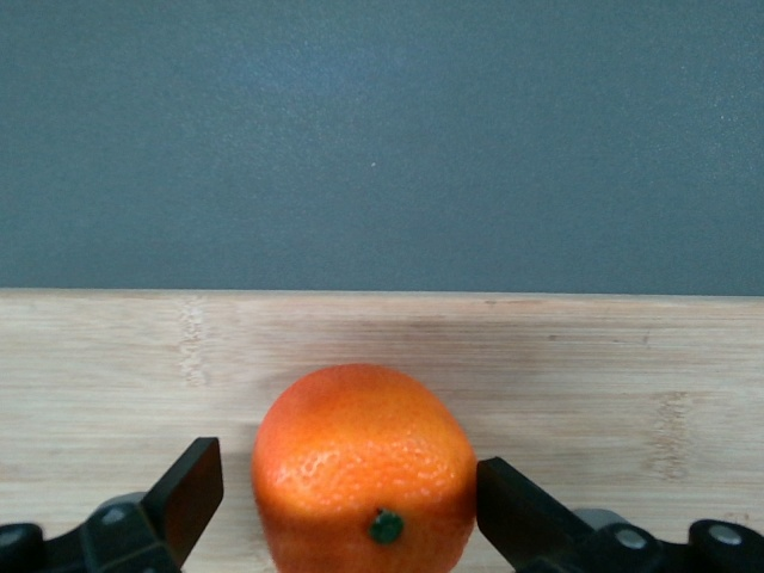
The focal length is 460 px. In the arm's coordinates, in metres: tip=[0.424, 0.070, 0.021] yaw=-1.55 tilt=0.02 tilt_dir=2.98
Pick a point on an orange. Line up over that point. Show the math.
Orange: at (363, 466)
Going straight down, the gripper lands at: (356, 466)
Gap right in the picture ≈ 0.004 m
Gap up in the picture ≈ 0.020 m
Picture right, in the arm's axes = (cos(yaw), sin(yaw)) = (cos(-1.55), sin(-1.55)) = (0.021, -1.000)
Picture up, in the arm's axes = (-sin(yaw), cos(yaw)) = (1.000, 0.021)
Move = gap right · picture right + gap up · picture up = 0.004 · (0.021, -1.000) + 0.020 · (1.000, 0.021) = (0.020, -0.004) m
Goal = tip + move = (0.424, 0.070) + (0.020, -0.004) = (0.444, 0.066) m
Length of the move = √(0.020² + (-0.004)²) = 0.02040 m
Lined up before the move (within 0.02 m)? 0.02040 ≥ 0.02, so no
